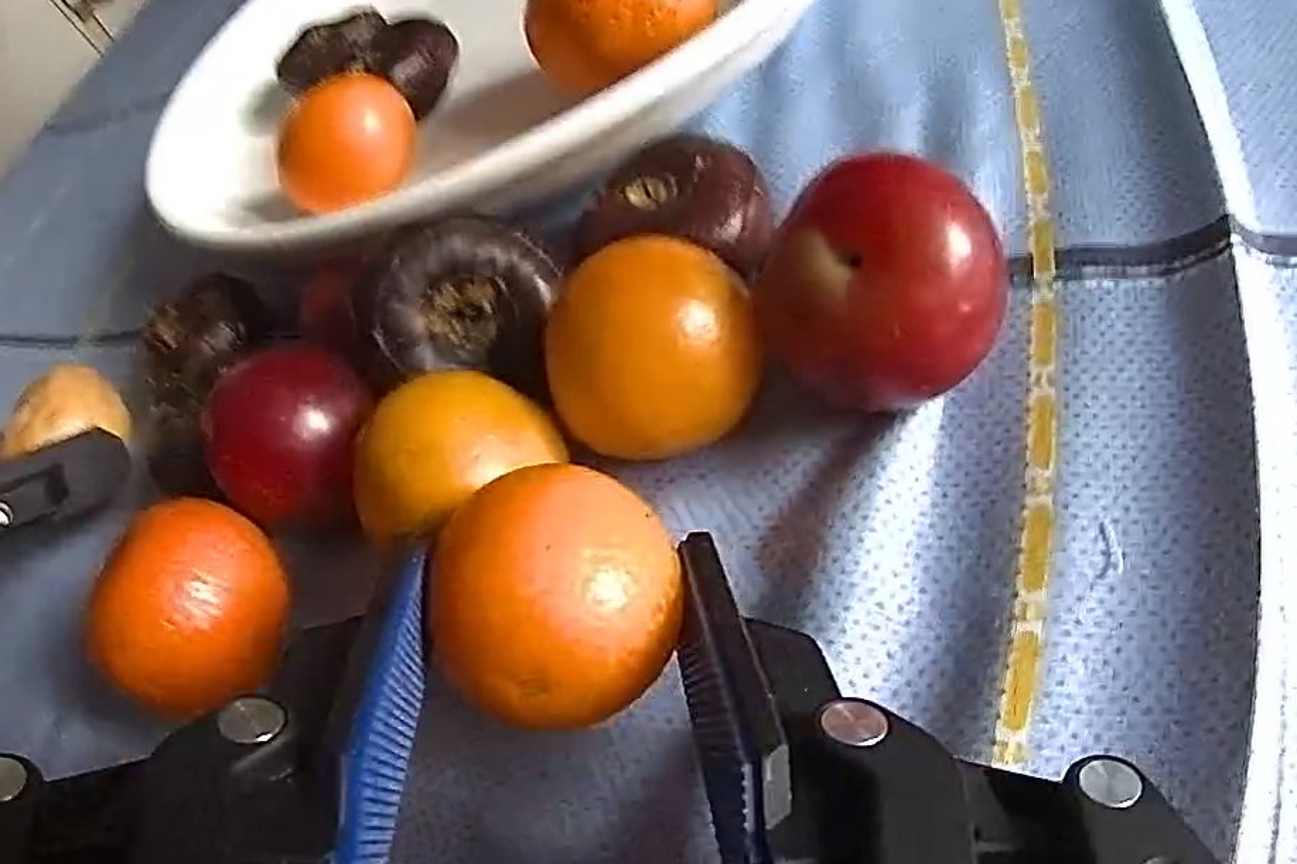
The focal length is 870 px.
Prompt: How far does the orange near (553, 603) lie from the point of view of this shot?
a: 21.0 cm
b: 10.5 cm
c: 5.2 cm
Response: b: 10.5 cm

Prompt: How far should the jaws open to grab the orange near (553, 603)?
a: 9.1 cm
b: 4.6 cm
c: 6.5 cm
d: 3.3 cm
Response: d: 3.3 cm

